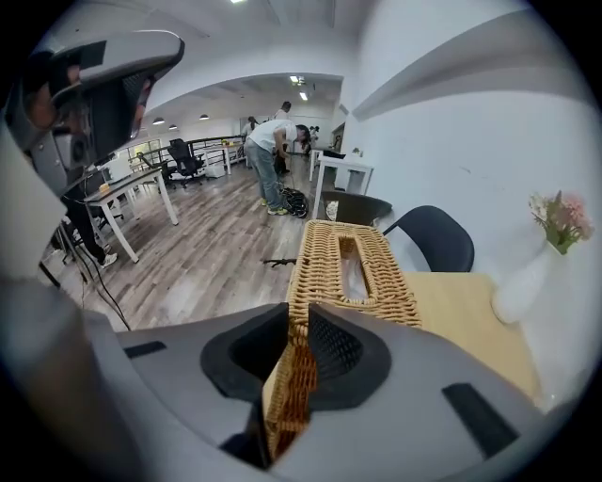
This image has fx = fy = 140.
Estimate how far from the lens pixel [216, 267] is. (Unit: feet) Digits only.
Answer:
3.6
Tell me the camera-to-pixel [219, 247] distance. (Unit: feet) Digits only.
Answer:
4.3
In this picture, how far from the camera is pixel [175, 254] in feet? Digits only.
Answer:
3.8
